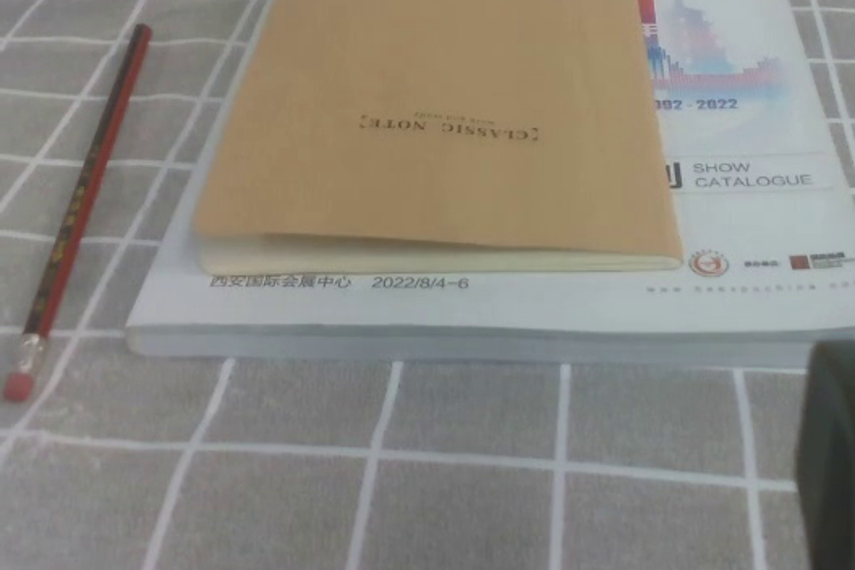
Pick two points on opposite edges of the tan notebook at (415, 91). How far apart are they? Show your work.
Real size ≈ 14.3 cm
Endpoints: (237, 93), (652, 89)
Size in pixels = sqrt((652 - 237)^2 + (93 - 89)^2) = 415 px
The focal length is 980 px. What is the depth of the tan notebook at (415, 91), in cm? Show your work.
Distance = focal length * real size / size in pixels = 980 * 14.3 / 415 = 33.8 cm
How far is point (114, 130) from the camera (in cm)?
36.2
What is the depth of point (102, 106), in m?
0.378
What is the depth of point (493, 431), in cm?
26.2
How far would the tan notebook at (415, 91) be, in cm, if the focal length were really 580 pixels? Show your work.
Distance = focal length * real size / size in pixels = 580 * 14.3 / 415 = 20.0 cm
